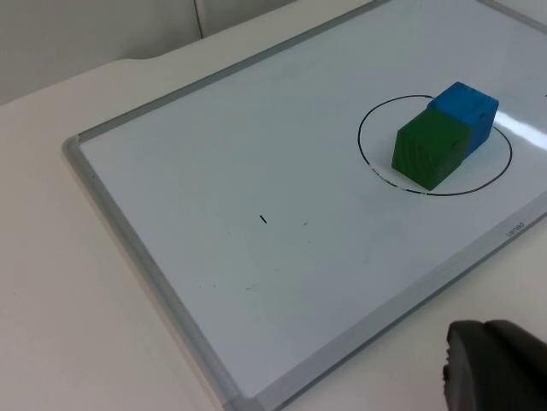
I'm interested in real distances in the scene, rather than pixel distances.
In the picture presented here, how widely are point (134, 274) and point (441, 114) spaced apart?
325 millimetres

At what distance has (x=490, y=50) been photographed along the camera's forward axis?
65.7cm

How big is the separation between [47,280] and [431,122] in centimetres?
38.4

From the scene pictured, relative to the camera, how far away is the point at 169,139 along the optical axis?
0.592 metres

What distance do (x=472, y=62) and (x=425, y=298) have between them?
1.143 ft

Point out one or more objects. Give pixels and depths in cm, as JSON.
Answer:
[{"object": "circle", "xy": [362, 141], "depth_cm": 56.5}, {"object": "blue cube", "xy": [466, 112], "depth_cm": 50.4}, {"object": "green cube", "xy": [429, 150], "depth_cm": 48.2}]

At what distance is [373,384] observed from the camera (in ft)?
1.292

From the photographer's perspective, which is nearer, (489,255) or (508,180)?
(489,255)

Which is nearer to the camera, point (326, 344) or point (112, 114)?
point (326, 344)

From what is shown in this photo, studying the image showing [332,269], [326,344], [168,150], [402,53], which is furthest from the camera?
[402,53]

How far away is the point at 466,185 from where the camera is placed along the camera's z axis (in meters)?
0.514

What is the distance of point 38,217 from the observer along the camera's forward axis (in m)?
0.529

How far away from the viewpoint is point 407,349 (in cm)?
41.0

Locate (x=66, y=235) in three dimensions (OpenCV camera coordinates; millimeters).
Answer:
(-204, 19, 511)

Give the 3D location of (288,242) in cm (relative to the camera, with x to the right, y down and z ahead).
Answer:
(1.1, 2.6, 48.3)

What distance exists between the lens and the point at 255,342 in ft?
1.379

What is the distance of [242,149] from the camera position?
57.3 centimetres

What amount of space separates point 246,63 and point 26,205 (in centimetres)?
31.6
